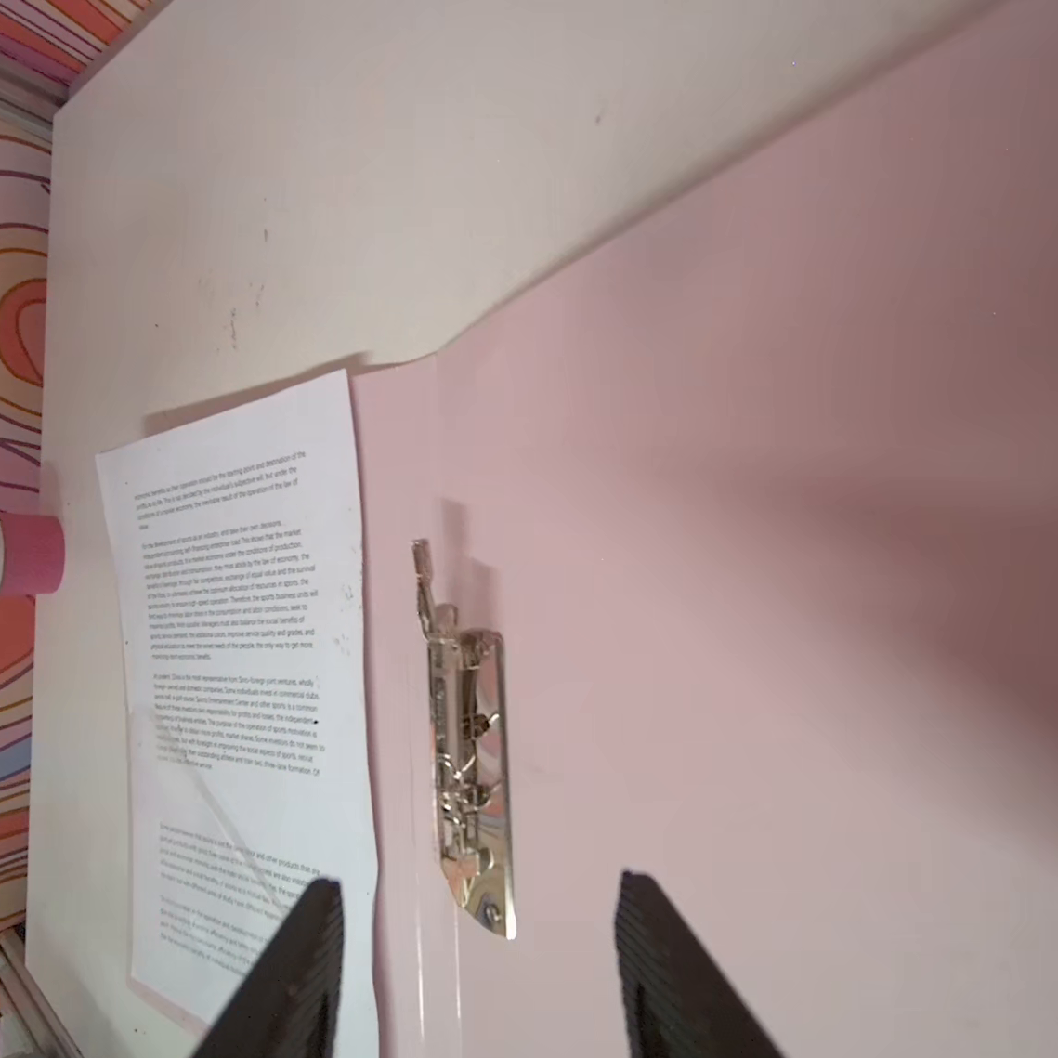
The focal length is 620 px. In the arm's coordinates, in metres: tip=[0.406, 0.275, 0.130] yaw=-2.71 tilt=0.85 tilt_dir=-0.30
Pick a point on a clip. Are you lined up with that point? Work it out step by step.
Clip: pixel (468, 753)
Going straight down, the gripper lands at: (713, 759)
Error right in the image ≈ -0.091 m
Error up in the image ≈ -0.012 m
Image right, in the arm's axes = (cos(yaw), sin(yaw)) = (cos(-2.71), sin(-2.71)) = (-0.908, -0.418)
Image up, in the arm's axes = (-sin(yaw), cos(yaw)) = (0.418, -0.908)
Move = error right · image right + error up · image up = -0.091 · (-0.908, -0.418) + (-0.012) · (0.418, -0.908) = (0.078, 0.049) m
Goal = tip + move = (0.406, 0.275) + (0.078, 0.049) = (0.484, 0.324) m
Length of the move = √(0.078² + 0.049²) = 0.092 m
Lined up (within 0.02 m)? 0.092 ≥ 0.02, so no
